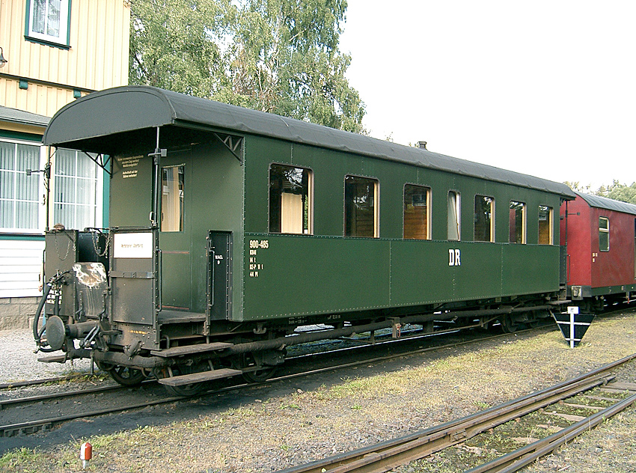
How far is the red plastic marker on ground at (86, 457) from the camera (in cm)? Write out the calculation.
Opposite edges: (86, 442), (85, 469)
Physical span ≈ 22.1 cm
Span in the image = √((86 − 85)² + (469 − 442)²) = 27 px
Focal length ≈ 580 px
Depth = focal length × physical span ÷ span in the image = 580 × 22.1 ÷ 27 = 474.7 cm
